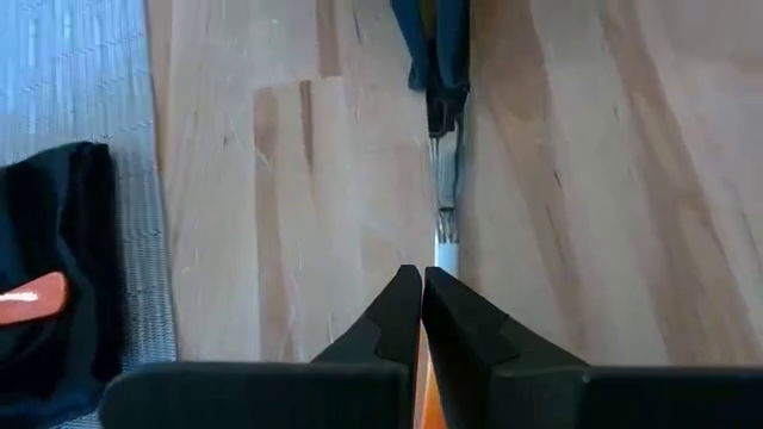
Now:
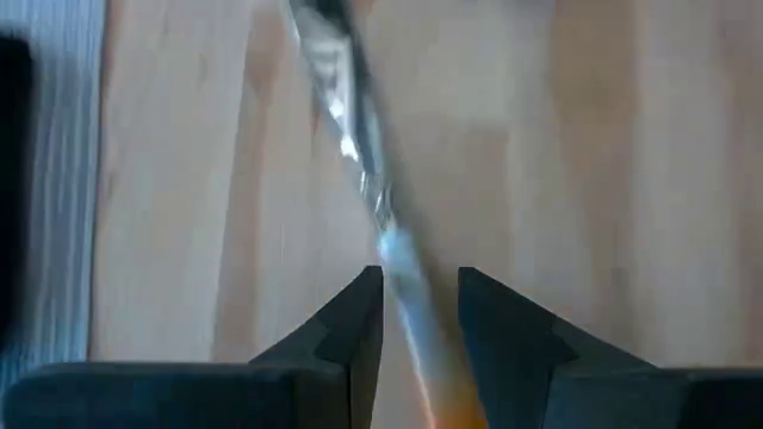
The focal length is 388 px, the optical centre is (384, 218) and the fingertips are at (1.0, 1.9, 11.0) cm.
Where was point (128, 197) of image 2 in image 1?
[188, 247]
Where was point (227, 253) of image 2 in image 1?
[261, 272]
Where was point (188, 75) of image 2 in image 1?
[216, 149]
